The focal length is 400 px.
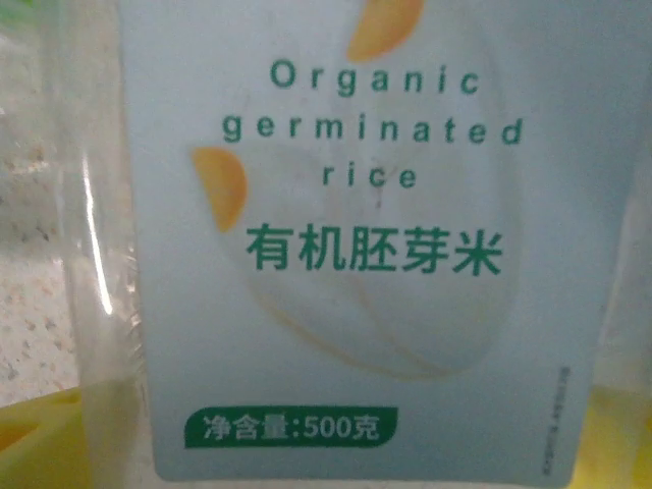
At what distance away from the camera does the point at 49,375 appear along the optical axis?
0.112 m

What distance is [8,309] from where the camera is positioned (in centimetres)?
10.7

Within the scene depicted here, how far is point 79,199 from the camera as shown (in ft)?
0.327

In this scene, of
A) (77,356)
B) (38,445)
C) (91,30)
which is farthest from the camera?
(77,356)

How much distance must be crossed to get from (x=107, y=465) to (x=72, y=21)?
97 millimetres

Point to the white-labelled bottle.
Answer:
(336, 234)

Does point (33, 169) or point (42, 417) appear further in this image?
point (33, 169)

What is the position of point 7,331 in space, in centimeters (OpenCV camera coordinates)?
(-8.8, 2.3, 10.8)

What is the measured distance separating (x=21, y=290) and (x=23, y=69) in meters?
0.056

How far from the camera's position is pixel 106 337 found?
109 millimetres

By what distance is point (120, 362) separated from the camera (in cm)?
11.0

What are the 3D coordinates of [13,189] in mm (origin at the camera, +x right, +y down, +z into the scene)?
(-79, -15, 99)

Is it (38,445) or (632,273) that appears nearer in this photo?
(38,445)

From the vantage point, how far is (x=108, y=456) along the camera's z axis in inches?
3.22

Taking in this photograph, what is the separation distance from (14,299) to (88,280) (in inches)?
0.83

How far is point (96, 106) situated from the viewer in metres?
0.094

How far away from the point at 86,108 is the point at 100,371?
7.0cm

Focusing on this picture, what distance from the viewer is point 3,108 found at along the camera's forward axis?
0.094m
